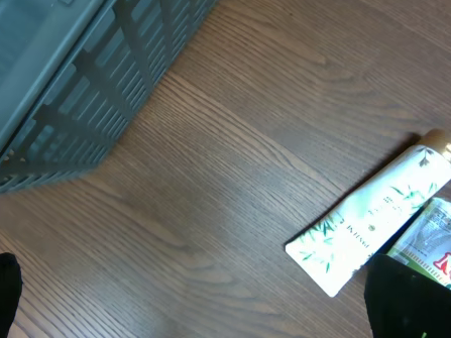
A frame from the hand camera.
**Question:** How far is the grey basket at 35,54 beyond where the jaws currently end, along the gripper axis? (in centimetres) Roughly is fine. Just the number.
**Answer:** 7

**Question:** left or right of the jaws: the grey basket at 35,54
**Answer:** left

